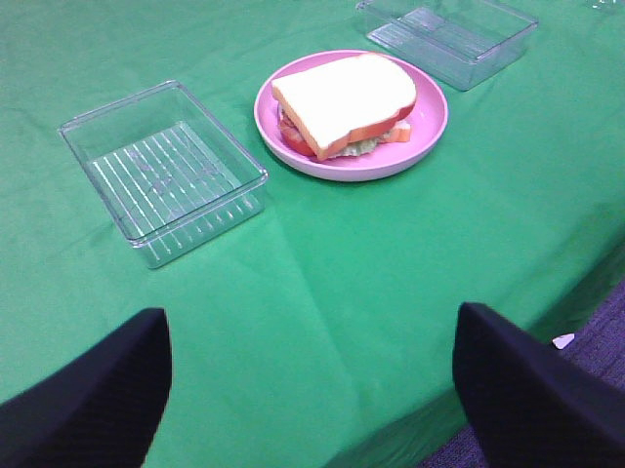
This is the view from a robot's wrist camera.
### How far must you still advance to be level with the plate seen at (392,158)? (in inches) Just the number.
15.4

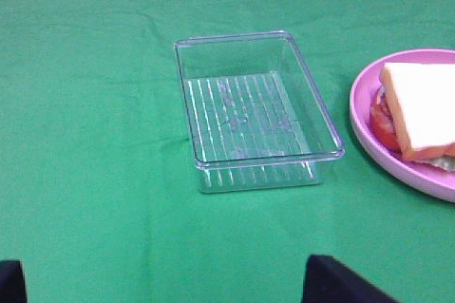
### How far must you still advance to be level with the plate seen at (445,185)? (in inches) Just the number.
10.8

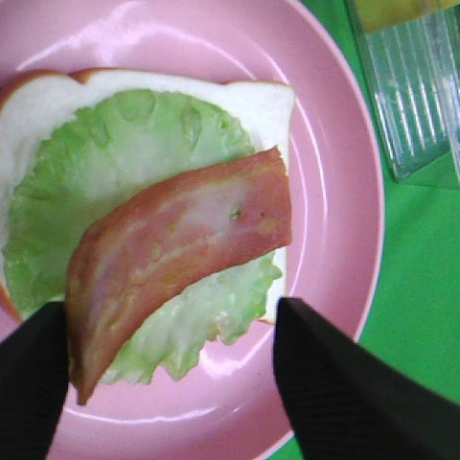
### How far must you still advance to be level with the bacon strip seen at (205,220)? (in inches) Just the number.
2.5

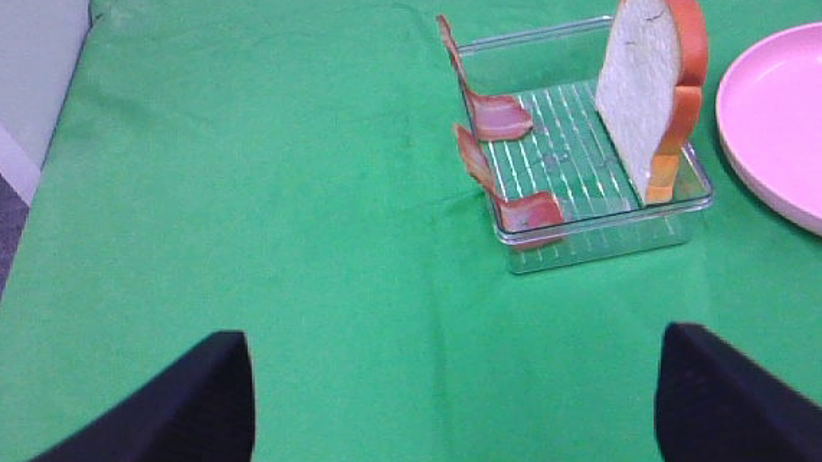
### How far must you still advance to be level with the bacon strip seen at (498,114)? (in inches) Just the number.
17.1

